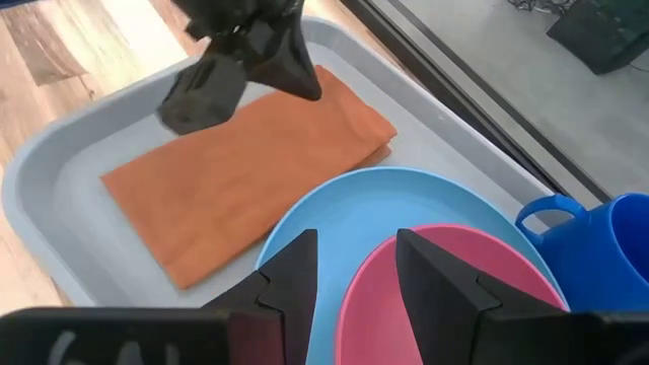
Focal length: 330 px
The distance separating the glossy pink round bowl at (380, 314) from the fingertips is 13.5 cm.
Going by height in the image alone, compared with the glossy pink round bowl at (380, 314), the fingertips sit higher.
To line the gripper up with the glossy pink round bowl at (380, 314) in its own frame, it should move 2.6 cm to the right and 10.4 cm down.
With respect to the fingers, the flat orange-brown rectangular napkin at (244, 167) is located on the left.
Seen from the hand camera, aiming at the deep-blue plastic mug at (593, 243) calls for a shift down.
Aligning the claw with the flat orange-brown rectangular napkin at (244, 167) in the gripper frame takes 8.2 cm to the left and 3.2 cm down.
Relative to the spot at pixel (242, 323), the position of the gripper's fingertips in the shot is higher.
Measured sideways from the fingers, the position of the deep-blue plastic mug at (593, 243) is 19.0 cm to the right.
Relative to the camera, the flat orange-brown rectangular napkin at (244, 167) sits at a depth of 29.0 cm.
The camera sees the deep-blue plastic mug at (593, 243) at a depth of 24.7 cm.
